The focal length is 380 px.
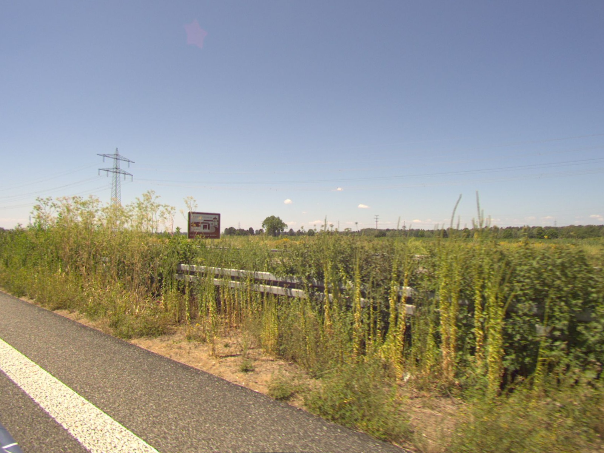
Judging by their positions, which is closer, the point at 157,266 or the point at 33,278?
the point at 157,266

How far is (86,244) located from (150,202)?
2.55m

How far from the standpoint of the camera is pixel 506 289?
347 centimetres

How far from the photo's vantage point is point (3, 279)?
9417 millimetres

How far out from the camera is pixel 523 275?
3.34m

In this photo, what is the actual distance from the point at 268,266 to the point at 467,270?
2.92 meters

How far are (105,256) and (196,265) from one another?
8.42ft

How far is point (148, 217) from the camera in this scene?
694 centimetres

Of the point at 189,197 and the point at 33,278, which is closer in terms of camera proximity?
the point at 189,197

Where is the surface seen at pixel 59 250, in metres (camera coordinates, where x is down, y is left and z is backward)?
(0.57, 5.89, -8.78)

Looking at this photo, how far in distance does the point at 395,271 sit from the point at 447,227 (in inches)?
28.4

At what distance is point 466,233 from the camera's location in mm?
3683

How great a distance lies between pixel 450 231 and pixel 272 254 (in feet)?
8.64

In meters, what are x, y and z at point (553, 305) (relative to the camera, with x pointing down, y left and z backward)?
(0.66, -2.16, -3.39)

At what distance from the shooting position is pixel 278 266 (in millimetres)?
5663

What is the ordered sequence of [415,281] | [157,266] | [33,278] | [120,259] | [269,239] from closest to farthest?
1. [415,281]
2. [269,239]
3. [157,266]
4. [120,259]
5. [33,278]

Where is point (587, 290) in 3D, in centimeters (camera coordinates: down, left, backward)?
(52, -240, -335)

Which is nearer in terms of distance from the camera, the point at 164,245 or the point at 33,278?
the point at 164,245

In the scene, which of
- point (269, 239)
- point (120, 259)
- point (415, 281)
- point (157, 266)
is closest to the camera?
point (415, 281)

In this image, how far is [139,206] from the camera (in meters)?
7.37

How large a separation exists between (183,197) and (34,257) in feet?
16.4

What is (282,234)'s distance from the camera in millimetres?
5693

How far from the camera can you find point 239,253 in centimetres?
614
